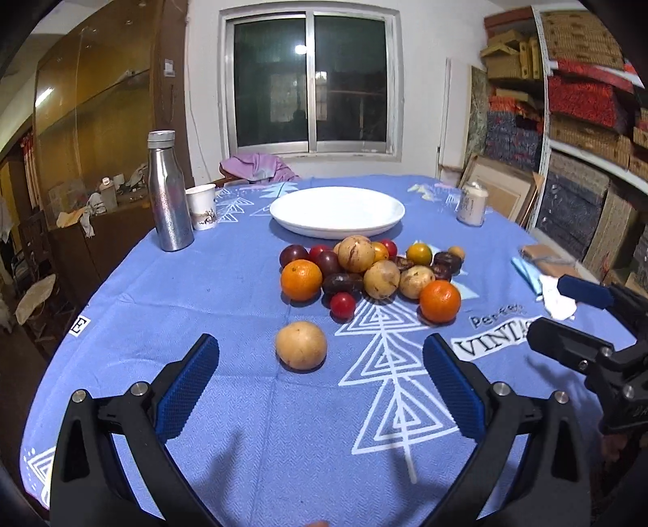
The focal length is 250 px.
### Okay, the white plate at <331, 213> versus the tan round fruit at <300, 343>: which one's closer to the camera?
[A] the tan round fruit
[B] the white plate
A

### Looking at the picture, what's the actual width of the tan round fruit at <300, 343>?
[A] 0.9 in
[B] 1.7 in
B

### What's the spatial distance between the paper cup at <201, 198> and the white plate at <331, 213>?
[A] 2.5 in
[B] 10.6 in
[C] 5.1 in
B

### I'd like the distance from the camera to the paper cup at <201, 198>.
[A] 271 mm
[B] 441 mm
B

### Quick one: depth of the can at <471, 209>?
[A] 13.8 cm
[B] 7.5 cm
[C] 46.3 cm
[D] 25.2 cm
C

